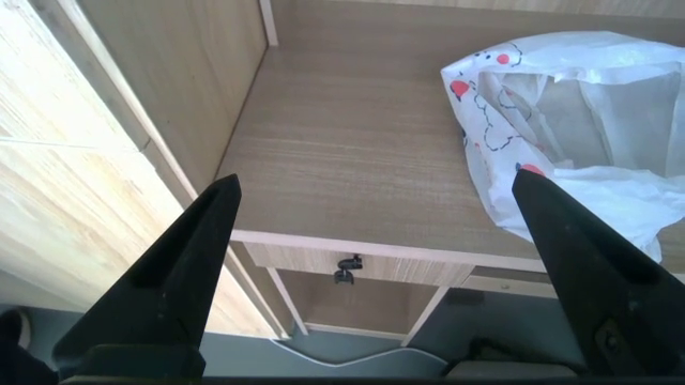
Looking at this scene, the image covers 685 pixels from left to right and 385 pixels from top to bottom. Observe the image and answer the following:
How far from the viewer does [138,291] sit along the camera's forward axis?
7.9cm

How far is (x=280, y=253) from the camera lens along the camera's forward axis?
1.523 feet

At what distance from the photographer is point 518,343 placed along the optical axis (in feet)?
3.224

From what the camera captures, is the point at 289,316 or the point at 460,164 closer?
the point at 460,164

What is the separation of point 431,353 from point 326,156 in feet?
2.504

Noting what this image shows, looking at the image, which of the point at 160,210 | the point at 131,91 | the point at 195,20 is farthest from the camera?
the point at 160,210

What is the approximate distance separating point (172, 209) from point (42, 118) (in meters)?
0.138

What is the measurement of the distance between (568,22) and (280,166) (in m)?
0.564

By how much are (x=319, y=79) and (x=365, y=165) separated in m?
0.171

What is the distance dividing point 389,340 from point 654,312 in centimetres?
100.1

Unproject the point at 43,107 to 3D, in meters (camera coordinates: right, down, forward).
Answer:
(-0.222, -0.071, 0.264)

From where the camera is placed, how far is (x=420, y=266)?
45.1 cm

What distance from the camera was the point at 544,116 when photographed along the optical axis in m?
0.467

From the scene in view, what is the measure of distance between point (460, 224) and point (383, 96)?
216 mm

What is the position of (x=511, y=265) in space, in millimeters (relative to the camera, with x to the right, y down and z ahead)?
(181, 68, 376)

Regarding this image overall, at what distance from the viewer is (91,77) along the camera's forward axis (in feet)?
0.790

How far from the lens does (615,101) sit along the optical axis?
45.4 cm

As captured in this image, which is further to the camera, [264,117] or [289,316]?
[289,316]

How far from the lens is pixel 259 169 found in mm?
427

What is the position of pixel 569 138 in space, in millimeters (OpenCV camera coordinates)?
(292, -80, 447)

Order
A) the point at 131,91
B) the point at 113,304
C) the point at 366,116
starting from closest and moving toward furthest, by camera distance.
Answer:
the point at 113,304, the point at 131,91, the point at 366,116

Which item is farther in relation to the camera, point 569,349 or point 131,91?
point 569,349

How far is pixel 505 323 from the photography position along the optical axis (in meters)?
1.012
